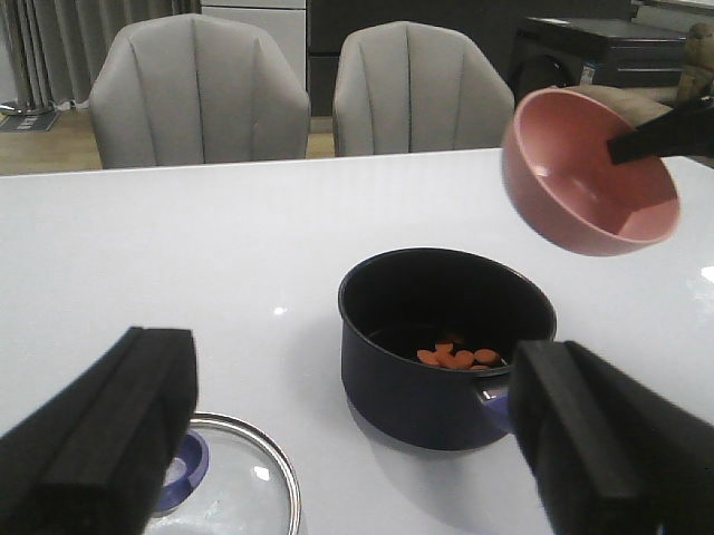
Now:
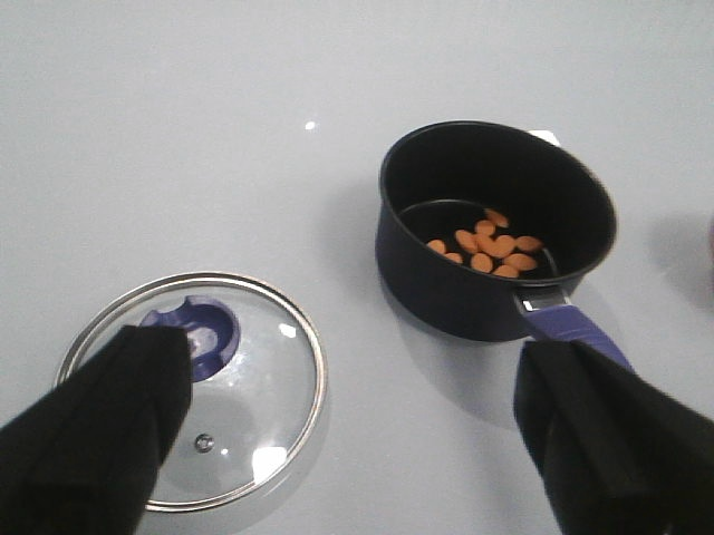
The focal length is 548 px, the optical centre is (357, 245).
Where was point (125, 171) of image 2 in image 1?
[96, 332]
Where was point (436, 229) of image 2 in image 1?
[399, 349]
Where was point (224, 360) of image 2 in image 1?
[193, 483]
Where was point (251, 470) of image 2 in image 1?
out of view
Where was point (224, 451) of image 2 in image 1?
out of view
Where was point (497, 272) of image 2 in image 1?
hidden
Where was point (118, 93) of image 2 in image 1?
[92, 267]
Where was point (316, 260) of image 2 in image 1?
[284, 393]
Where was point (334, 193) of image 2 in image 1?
[298, 331]
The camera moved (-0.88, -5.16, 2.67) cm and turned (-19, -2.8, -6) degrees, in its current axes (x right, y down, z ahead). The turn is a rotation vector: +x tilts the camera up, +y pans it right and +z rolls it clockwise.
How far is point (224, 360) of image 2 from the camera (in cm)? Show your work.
Same point in image 1: (193, 483)
Lens distortion: small
Corrected for the turn = (193, 483) rotated by (19, 2.8, 6) degrees = (220, 271)
Disparity in y = 271 - 360 = -89 px
Pixels from centre = 271 - 245 = 26 px
Depth = (focal length * move down - pixels from centre * move ahead) / disparity = (548 * (-5.16) - 26 * 2.67) / (-89) = (-2827.68 - 69.42) / (-89) = -2897.1 / (-89) = 32.6 cm
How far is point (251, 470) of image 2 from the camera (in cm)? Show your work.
Same point in image 1: out of view, so can't triangulate
Depth by eye ~ 33.5 cm
